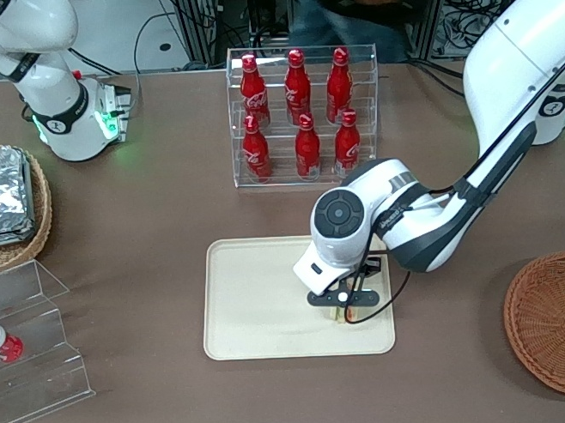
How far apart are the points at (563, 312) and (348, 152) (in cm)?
52.9
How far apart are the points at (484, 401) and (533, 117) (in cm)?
55.3
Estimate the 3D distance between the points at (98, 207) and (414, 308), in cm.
72.2
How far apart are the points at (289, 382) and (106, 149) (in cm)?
69.9
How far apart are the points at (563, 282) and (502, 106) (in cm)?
55.8
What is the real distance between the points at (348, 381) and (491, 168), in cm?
51.2
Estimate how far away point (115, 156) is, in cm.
130.8
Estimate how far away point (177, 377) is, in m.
1.097
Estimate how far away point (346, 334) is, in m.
1.110
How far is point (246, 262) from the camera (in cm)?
118.6
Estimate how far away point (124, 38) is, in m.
2.343
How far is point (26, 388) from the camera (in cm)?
110.2
